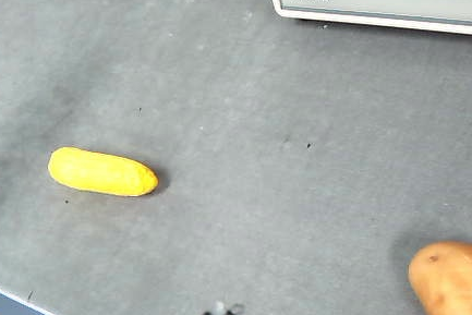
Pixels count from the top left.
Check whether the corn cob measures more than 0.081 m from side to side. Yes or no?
No

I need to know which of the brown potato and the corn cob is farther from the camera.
The corn cob

